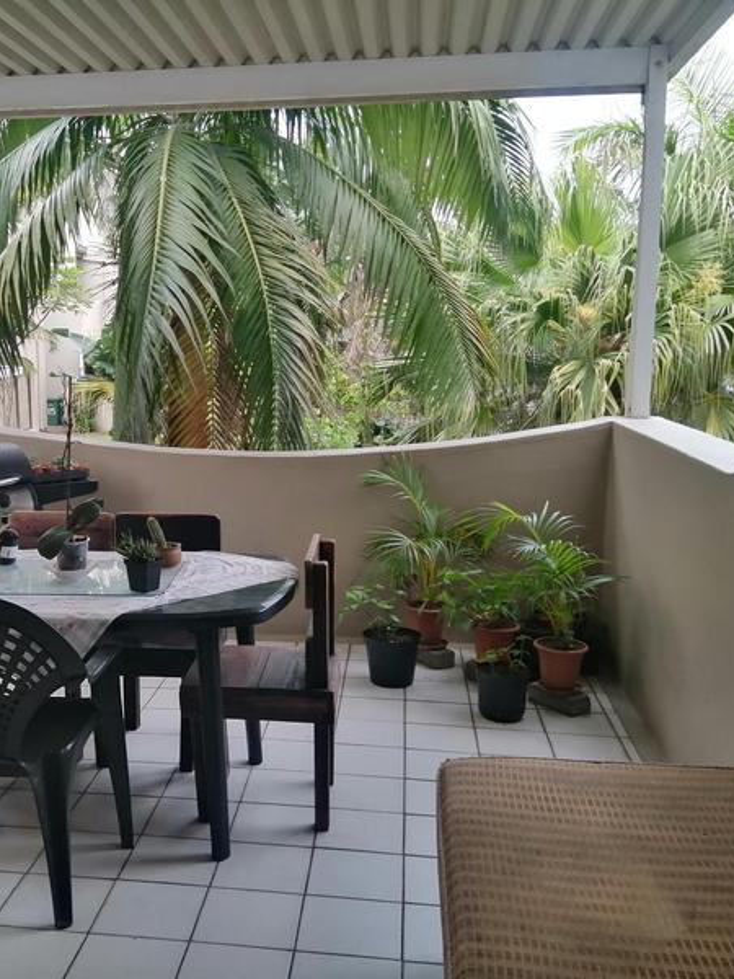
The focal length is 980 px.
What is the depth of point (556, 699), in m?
3.873
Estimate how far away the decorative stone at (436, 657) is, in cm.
480.2
